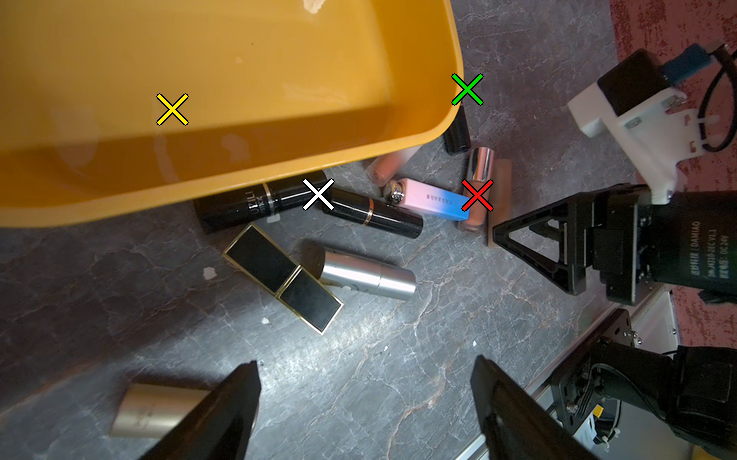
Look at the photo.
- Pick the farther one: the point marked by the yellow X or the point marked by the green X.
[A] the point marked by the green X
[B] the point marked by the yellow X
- A
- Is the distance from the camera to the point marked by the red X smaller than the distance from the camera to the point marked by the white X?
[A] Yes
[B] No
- B
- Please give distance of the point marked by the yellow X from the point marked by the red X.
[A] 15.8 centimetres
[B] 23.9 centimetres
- B
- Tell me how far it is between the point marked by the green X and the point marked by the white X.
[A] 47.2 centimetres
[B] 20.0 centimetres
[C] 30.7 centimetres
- B
